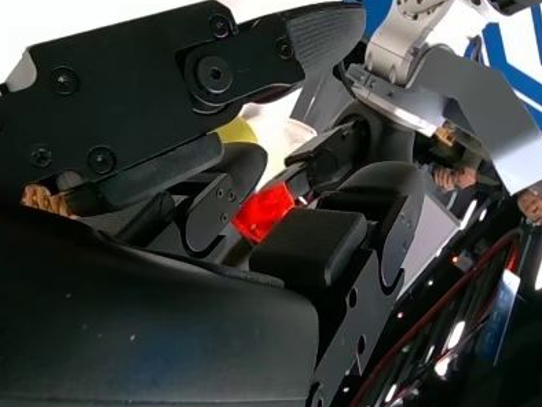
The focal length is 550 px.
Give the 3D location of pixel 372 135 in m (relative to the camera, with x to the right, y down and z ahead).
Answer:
(0.072, -0.048, 0.377)

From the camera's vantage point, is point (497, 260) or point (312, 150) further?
point (497, 260)

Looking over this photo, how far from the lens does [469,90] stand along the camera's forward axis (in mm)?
302

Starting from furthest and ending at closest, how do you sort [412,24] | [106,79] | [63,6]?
[412,24] > [63,6] > [106,79]

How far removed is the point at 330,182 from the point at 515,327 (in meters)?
4.167

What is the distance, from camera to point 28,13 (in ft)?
0.862

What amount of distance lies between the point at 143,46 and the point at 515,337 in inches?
174.47

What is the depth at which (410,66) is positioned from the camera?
0.343 metres

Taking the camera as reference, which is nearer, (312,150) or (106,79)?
(106,79)

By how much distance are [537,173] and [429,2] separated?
0.459 ft

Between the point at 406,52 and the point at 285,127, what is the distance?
24.5cm

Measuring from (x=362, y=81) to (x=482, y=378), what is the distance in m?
4.194

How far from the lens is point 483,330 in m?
4.017

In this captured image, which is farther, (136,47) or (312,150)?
(312,150)

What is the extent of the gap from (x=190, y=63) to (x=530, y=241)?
15.516 ft

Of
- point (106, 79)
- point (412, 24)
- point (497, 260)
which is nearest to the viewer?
point (106, 79)

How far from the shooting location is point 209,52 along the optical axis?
87 mm

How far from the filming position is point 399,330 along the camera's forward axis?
16.066ft

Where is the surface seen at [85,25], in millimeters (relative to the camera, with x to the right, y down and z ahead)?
(-102, -99, 303)

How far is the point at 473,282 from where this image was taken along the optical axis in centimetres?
455.1

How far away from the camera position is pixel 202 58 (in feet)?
0.280

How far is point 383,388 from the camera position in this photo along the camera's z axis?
179.76 inches

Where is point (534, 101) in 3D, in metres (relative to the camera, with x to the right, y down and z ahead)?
(0.548, -0.212, 1.072)
